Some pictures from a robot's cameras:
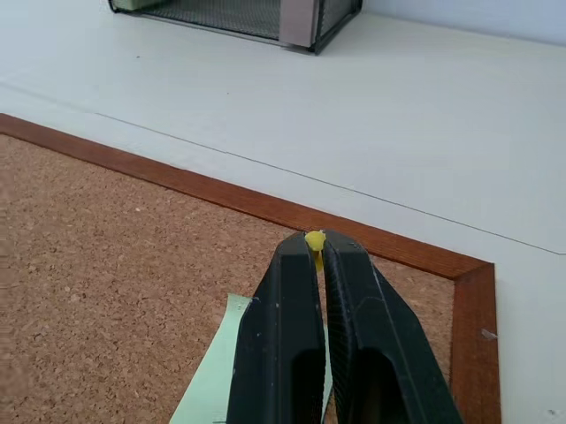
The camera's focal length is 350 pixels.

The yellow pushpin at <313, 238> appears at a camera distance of 0.092 m.
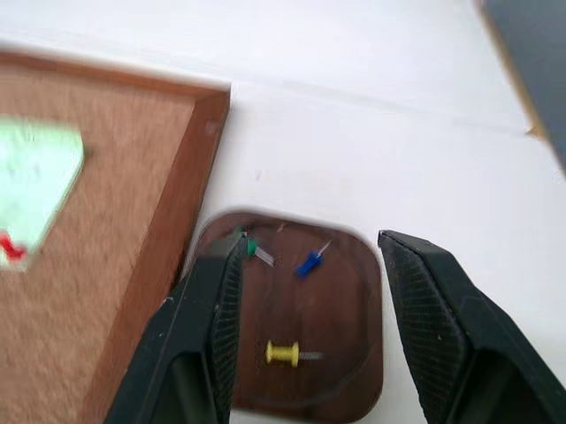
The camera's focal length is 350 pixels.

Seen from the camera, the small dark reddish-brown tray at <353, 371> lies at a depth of 0.148 m.
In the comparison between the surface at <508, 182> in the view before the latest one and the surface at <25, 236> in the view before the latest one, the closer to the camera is the surface at <25, 236> in the view before the latest one.
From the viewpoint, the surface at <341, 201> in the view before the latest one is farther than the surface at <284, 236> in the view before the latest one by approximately 0.038 m.
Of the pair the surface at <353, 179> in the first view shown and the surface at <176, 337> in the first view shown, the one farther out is the surface at <353, 179> in the first view shown.
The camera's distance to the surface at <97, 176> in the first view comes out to 0.214 m.
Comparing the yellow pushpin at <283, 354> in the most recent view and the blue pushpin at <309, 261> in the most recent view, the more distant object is the blue pushpin.
